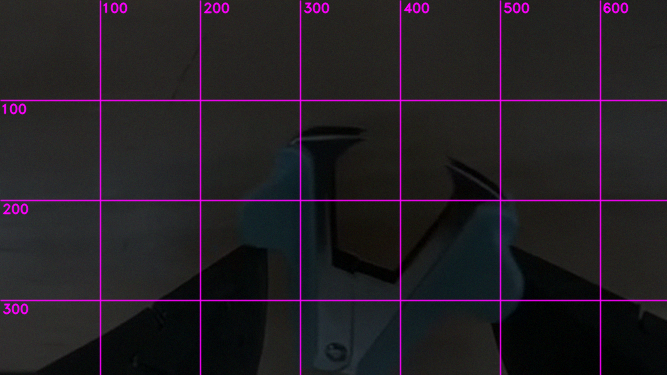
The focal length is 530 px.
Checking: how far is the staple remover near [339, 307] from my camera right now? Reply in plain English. Maybe 4.1 in.
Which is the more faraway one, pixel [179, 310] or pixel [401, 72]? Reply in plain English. The farther one is pixel [401, 72].
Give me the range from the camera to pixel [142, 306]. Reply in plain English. 5.3 in, roughly.
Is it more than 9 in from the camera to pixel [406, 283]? no
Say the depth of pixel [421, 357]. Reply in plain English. Approximately 5.1 in.
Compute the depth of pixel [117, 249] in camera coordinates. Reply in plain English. I'd say 5.3 in.
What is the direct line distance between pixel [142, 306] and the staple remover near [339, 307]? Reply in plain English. I get 2.3 in.
